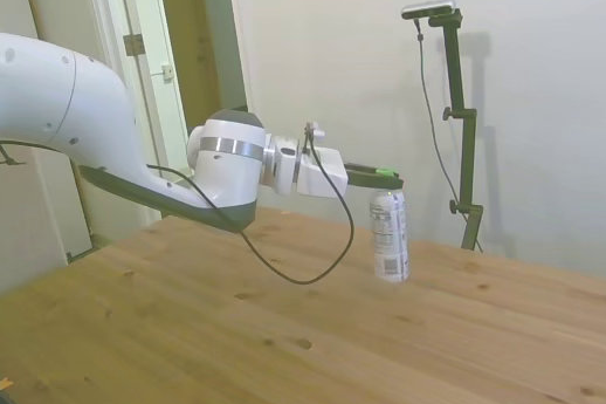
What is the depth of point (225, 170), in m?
0.642
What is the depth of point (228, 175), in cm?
64.2
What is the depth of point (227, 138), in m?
0.649
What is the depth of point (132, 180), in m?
0.554
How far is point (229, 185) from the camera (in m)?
0.640
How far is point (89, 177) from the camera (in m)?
0.539
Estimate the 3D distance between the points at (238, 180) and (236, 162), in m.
0.026
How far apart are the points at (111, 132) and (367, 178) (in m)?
0.406
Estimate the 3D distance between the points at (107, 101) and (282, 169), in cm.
28.0
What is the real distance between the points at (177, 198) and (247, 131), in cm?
13.7
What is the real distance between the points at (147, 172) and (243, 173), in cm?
13.8
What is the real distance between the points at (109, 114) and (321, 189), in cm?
31.7
